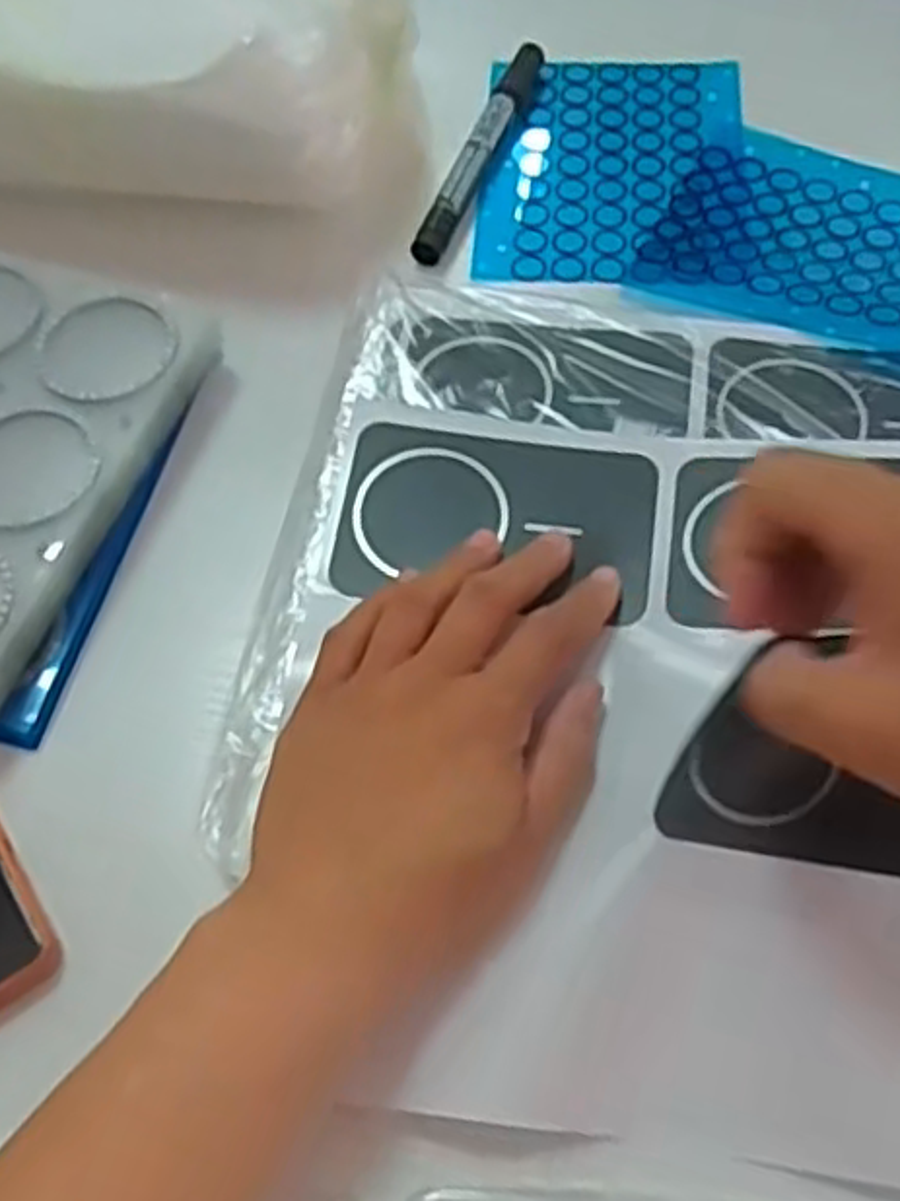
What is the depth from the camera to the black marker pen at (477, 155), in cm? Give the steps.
Edges: (540, 46), (416, 262)
Real size parallel to the image plane ~ 11.0 cm
Apparent size = sqrt((540 - 416)**2 + (262 - 46)**2) = 249 px
Focal length ~ 1140 px
Distance from the camera = focal length * real size / apparent size = 1140 * 11.0 / 249 = 50.4 cm
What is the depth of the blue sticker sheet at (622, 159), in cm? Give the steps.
Edges: (506, 144), (737, 144)
Real size parallel to the image plane ~ 10.3 cm
Apparent size = 737 - 506 = 231 px
Distance from the camera = focal length * real size / apparent size = 1140 * 10.3 / 231 = 50.8 cm
